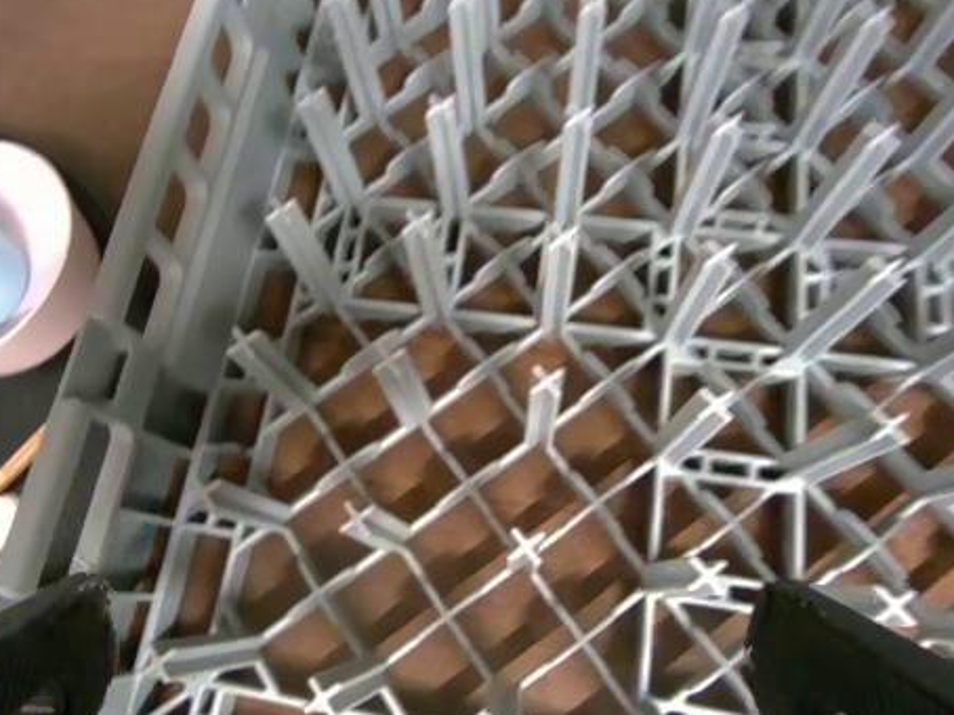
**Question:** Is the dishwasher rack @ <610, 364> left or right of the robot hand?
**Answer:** Right.

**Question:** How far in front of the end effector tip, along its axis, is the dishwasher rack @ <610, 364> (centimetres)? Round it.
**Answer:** 21 cm in the pointing direction.

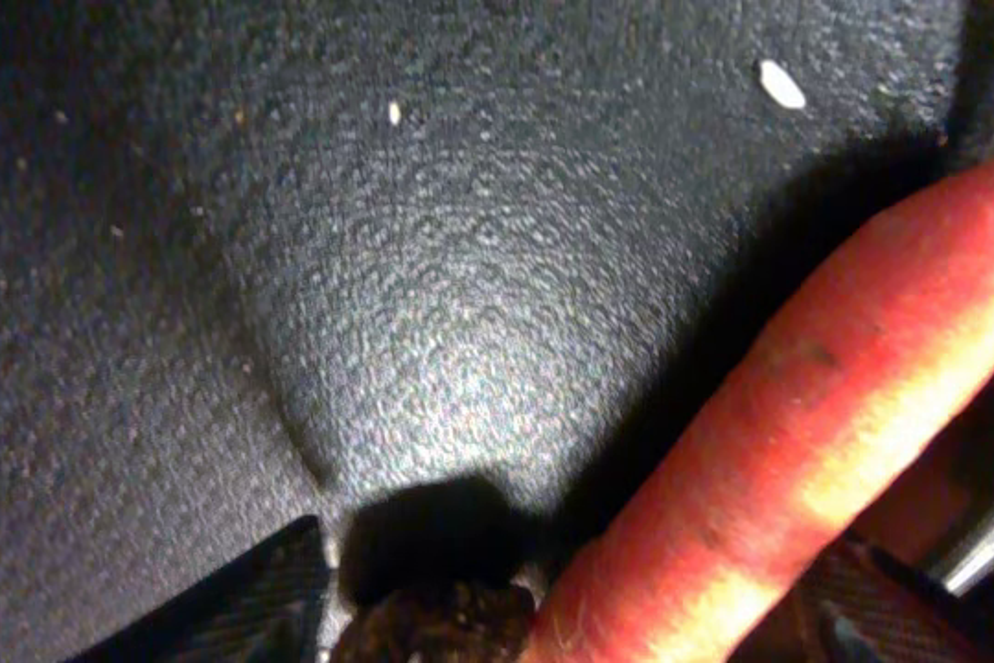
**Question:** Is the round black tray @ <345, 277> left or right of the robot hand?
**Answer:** Left.

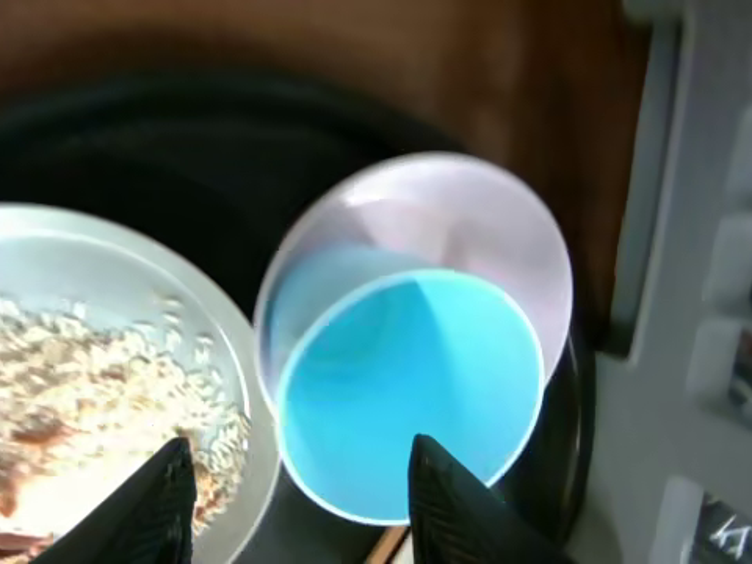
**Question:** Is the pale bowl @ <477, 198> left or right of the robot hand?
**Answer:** Right.

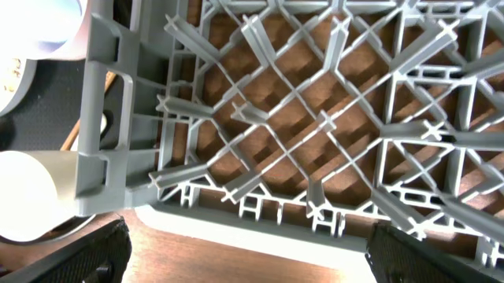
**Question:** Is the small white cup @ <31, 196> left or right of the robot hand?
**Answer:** Left.

